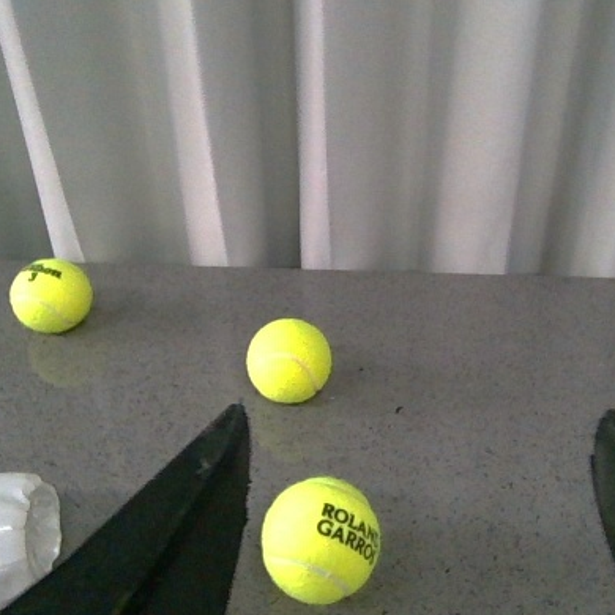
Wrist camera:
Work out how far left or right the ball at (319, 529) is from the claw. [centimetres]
left: 3.0 cm
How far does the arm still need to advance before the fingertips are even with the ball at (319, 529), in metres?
0.147 m
